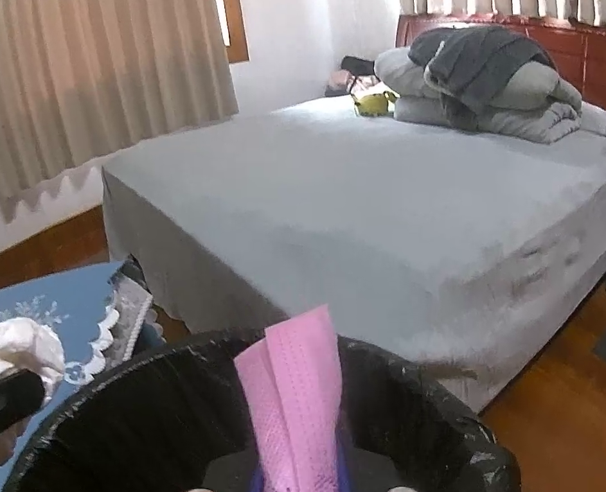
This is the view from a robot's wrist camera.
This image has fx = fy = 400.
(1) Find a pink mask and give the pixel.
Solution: x=299, y=398
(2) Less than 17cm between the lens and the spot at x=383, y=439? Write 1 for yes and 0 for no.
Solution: 0
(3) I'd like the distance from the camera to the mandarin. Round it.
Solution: I can't answer that: there isn't a mandarin in the photo.
